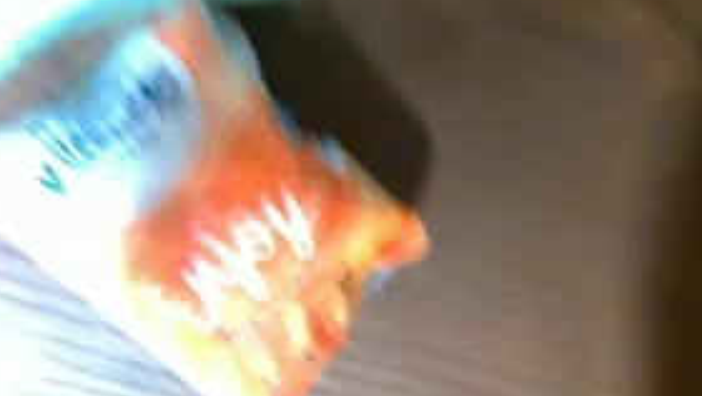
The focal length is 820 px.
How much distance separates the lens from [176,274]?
0.472ft

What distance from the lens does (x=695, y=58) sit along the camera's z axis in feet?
0.633

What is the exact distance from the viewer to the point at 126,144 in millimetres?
141

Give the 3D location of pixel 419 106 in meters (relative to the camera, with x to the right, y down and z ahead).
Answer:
(0.016, -0.021, 0.185)

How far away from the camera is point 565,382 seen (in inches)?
7.79

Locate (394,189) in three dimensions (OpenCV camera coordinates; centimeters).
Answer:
(1.1, -0.2, 18.6)

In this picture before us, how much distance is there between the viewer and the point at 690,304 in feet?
0.657

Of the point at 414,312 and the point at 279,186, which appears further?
the point at 414,312

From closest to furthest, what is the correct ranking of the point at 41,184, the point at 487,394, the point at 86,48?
1. the point at 41,184
2. the point at 86,48
3. the point at 487,394

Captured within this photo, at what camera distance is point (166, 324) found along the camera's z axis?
148 millimetres

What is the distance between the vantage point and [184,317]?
14.7 centimetres

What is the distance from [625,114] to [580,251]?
0.117 feet

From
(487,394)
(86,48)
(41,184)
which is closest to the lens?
(41,184)

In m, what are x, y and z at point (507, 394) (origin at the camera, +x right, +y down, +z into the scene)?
(0.039, 0.048, 0.196)

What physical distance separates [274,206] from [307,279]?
1.5 cm

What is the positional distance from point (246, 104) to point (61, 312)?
6.6 cm

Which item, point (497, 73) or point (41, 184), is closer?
point (41, 184)

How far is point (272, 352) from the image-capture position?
0.151 metres

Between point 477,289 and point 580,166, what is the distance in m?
0.039

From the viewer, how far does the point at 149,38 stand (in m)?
0.146

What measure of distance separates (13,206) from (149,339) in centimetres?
3.2

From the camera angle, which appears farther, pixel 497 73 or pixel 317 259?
pixel 497 73

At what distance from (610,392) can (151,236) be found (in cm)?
12.2
